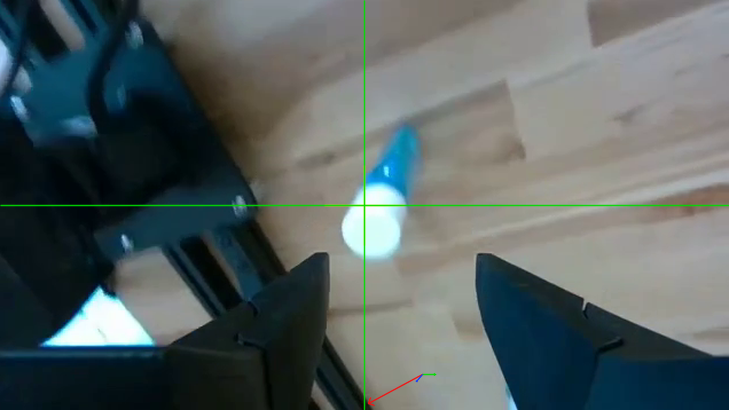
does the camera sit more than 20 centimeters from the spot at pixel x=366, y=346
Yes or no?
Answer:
Yes
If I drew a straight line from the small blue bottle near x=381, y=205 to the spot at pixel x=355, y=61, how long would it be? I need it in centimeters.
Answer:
Roughly 9.7 centimeters
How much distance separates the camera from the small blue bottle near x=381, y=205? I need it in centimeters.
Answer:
Roughly 13.6 centimeters
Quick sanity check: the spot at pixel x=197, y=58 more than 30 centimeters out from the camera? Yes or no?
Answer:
No
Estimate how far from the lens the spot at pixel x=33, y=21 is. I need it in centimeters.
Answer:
Roughly 20.7 centimeters
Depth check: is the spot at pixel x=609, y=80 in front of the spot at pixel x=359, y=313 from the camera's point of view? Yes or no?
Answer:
Yes
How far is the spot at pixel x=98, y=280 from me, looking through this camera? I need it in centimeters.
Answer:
Roughly 17.9 centimeters
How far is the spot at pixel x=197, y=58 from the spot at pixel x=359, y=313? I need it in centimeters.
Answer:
Roughly 20.3 centimeters
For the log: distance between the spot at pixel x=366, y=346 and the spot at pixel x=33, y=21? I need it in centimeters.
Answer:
Roughly 30.0 centimeters
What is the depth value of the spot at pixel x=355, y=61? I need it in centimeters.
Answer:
Roughly 19.6 centimeters
